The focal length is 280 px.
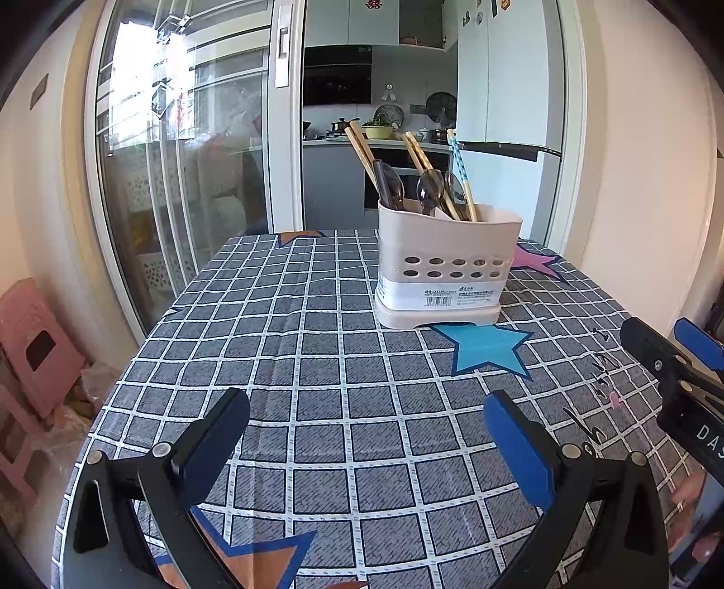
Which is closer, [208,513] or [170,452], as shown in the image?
[170,452]

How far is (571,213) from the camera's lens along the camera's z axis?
1.551ft

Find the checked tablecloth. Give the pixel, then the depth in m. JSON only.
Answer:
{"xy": [317, 363], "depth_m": 0.262}

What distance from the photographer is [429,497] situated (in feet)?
0.50

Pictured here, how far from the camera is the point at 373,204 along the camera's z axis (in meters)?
1.91

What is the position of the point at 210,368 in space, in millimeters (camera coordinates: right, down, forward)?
(-158, 59, 249)

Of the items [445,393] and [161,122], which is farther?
[161,122]

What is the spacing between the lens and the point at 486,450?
181 millimetres

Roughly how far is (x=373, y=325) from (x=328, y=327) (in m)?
0.05

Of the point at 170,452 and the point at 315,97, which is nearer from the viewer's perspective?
the point at 170,452

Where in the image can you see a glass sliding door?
(181, 172)

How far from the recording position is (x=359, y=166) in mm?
1748

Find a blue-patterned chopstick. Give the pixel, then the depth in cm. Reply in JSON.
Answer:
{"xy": [462, 172], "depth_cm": 30.1}

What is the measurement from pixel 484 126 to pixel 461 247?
0.98 meters

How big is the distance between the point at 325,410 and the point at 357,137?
286mm

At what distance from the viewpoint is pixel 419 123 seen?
1.97 meters

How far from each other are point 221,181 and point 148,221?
27.7cm

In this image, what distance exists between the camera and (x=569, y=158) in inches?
17.07

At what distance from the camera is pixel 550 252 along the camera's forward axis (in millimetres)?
543

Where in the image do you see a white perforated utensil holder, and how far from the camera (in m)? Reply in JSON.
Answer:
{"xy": [446, 267], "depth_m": 0.273}

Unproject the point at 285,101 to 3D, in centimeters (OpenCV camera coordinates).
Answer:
(-15.9, -41.7, 42.7)
